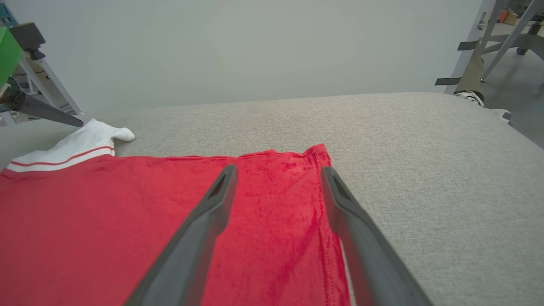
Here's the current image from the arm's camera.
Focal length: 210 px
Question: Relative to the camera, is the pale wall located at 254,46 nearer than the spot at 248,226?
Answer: no

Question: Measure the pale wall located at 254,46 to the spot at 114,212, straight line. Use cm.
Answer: 49

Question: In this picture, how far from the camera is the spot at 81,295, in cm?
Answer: 15

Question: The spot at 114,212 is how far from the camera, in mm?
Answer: 207

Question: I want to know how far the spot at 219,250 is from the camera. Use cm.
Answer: 17

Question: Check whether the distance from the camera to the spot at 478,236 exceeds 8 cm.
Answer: yes

